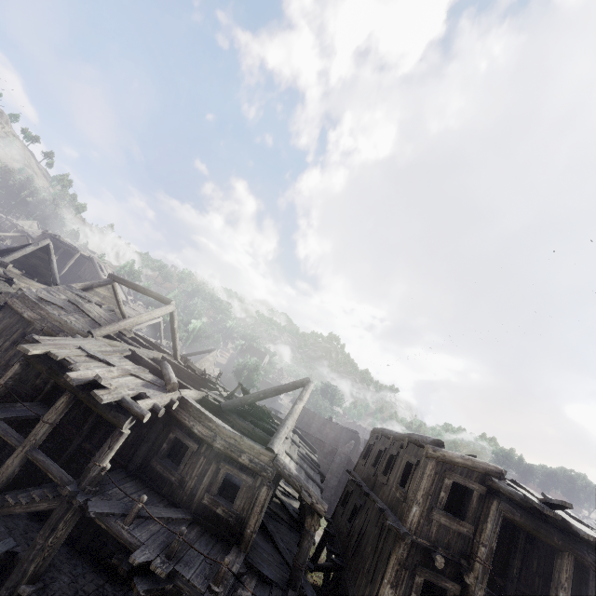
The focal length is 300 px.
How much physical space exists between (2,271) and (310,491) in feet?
74.8

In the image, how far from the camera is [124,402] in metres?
9.53

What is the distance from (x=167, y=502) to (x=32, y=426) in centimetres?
626

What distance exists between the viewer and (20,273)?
23.0m

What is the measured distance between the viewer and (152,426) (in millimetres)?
11484

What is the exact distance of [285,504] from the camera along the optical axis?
621 inches

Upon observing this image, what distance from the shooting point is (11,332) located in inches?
512

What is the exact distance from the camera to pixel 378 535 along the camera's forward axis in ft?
34.2

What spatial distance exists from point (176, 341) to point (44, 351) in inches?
384

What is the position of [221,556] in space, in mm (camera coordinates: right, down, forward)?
(-2415, 8123, 9367)

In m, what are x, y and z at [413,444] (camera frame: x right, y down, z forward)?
(4.55, 5.76, 11.70)

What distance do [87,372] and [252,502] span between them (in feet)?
23.4

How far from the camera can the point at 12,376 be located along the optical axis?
400 inches

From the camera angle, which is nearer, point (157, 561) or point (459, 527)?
point (157, 561)

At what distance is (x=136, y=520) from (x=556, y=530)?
41.9 feet

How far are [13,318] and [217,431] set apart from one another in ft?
35.1

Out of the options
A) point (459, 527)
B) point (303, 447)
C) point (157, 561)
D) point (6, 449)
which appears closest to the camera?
point (157, 561)

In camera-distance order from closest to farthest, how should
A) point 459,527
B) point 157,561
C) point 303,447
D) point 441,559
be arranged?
point 157,561 → point 441,559 → point 459,527 → point 303,447

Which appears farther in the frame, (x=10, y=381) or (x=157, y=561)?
(x=10, y=381)

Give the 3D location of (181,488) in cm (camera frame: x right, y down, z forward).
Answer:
(-420, 684, 1071)

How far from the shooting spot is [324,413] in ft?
214

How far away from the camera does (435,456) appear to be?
10023 millimetres

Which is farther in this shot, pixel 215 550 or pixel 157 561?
pixel 215 550
